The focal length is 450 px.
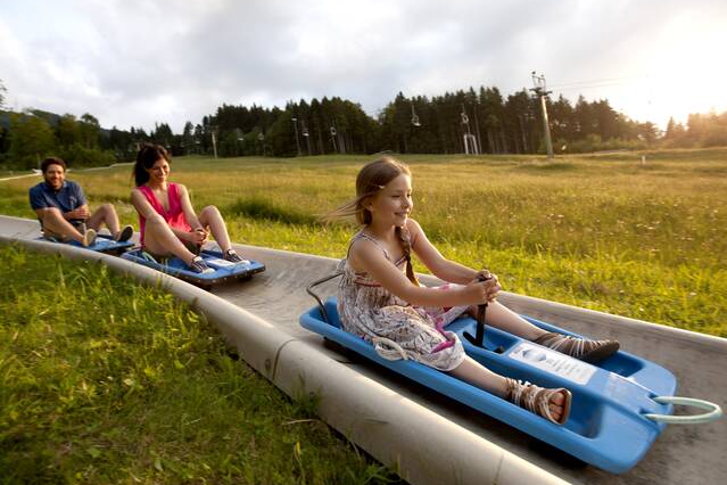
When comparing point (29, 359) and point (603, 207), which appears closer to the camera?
point (29, 359)

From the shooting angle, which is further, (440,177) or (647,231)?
(440,177)

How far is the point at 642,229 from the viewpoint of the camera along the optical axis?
282 inches

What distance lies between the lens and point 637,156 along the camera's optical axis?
32.8m

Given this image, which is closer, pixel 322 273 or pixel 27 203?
pixel 322 273

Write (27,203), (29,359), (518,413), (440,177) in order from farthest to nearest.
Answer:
(440,177) > (27,203) > (29,359) > (518,413)

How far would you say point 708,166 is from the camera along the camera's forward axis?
2099 cm

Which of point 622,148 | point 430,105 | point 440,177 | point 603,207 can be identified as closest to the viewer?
point 603,207

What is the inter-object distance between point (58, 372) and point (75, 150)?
256 feet

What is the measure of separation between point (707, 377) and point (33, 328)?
443 cm

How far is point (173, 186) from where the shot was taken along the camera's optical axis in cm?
595

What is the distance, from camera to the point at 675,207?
854 centimetres

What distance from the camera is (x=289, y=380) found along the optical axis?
8.73ft

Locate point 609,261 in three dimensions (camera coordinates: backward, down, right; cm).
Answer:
(-566, 23, 302)

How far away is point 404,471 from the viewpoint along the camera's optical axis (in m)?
2.04

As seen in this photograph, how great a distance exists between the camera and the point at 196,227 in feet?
19.0

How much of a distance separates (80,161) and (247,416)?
254ft

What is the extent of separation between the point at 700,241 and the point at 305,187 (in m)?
11.7

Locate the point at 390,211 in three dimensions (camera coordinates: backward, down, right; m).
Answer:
(-3.01, -0.21, 0.18)

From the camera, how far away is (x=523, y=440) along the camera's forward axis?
248cm

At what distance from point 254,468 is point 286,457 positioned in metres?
0.16

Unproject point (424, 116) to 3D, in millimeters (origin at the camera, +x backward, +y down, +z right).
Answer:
(-72064, -20071, 9749)

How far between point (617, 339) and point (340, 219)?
6.95 ft
